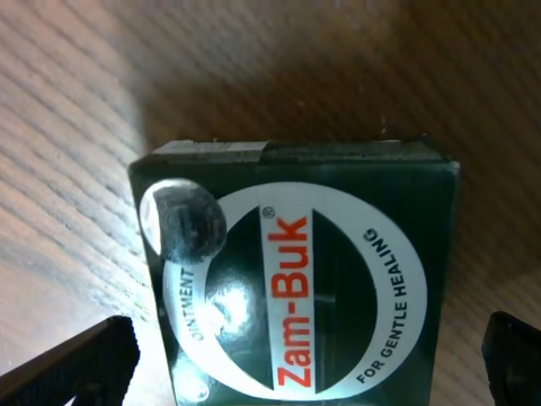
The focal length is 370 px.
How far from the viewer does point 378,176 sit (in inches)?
2.54

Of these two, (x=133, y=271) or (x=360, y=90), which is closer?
(x=360, y=90)

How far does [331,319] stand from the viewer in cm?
7.6

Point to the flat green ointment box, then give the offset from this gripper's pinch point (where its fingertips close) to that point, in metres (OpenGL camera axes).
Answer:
(299, 226), offset (-0.002, 0.030, 0.026)

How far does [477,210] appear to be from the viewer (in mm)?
92

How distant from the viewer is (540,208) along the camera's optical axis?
90 millimetres

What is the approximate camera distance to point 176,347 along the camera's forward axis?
0.277 feet

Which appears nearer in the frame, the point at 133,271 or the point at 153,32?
the point at 153,32

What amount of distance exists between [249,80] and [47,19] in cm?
4.6

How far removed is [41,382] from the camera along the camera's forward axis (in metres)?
0.067

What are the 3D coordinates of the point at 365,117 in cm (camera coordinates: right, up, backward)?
(2.3, 2.0, -8.6)

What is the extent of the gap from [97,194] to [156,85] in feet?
0.114

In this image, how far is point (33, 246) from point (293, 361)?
8.3cm

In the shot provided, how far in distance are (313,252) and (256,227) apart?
0.012 meters

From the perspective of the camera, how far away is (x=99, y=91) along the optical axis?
0.091 meters

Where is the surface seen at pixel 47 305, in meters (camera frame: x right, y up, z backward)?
(-0.070, -0.032, -0.120)

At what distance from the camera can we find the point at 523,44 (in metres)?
0.076
